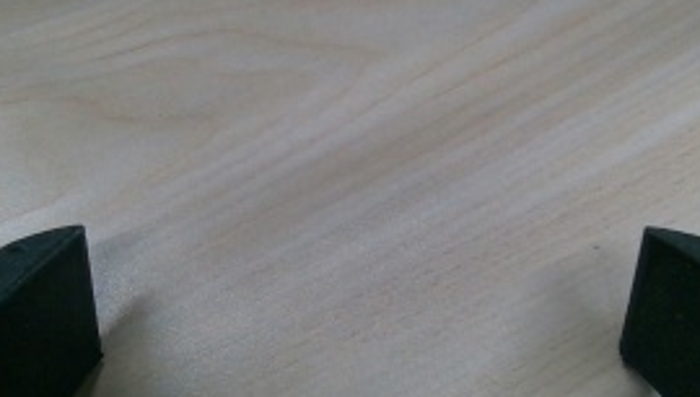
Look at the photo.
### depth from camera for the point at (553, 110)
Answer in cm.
16.7 centimetres

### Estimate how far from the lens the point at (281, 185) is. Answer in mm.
149 millimetres

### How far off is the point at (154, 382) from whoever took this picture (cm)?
12.2 centimetres

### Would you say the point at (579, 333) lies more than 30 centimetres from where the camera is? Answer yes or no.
no

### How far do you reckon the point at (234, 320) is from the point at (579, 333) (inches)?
3.2 inches

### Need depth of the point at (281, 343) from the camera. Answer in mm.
129 millimetres

